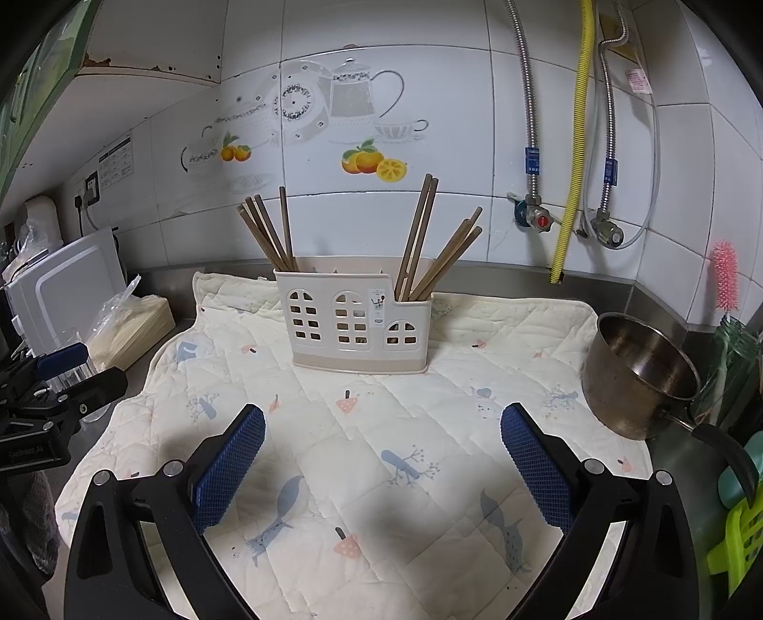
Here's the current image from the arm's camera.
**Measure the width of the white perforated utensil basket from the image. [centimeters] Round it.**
19

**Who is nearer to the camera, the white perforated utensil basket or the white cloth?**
white cloth

